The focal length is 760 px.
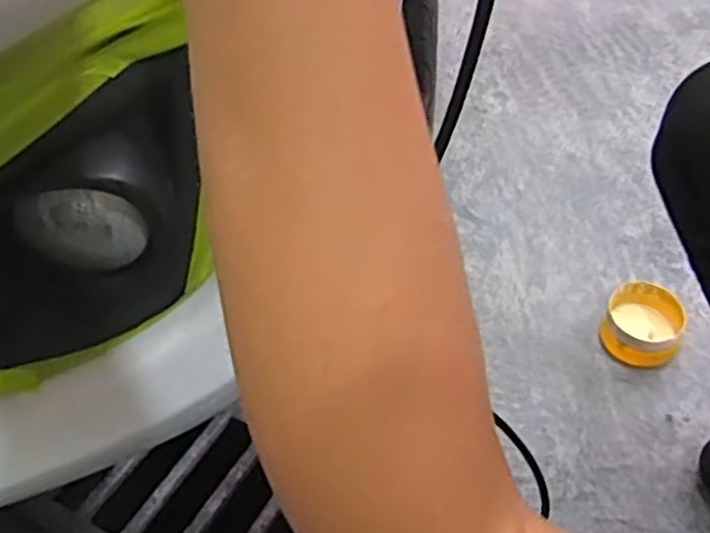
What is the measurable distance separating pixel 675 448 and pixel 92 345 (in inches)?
22.32

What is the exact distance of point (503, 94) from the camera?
1.126 metres

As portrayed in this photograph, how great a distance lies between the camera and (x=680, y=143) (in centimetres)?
45.9

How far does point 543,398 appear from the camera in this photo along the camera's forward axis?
79.1cm

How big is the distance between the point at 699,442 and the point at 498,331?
9.09 inches

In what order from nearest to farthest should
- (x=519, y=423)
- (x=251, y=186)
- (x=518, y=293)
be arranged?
(x=251, y=186), (x=519, y=423), (x=518, y=293)

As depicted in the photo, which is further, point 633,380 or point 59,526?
point 633,380

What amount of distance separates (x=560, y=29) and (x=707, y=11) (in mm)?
247

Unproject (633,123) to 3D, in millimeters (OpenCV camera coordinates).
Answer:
(394, -201, 1063)

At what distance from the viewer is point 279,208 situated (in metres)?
0.185

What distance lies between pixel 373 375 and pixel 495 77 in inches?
40.53

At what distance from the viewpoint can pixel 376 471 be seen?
0.648 ft

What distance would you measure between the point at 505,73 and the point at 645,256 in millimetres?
395

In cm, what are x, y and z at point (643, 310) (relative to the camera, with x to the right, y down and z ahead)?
(32.3, 4.9, 84.4)

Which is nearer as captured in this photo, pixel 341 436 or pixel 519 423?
pixel 341 436

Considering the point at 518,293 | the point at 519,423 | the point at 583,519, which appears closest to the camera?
the point at 583,519

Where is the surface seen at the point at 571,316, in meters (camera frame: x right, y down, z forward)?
(0.247, 0.057, 0.860)

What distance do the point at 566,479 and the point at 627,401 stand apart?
0.117m

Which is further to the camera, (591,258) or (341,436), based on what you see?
(591,258)

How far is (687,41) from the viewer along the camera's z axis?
1168 millimetres

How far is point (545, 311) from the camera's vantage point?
2.845ft

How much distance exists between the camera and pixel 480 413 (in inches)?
8.62

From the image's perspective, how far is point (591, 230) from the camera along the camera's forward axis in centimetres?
95.3
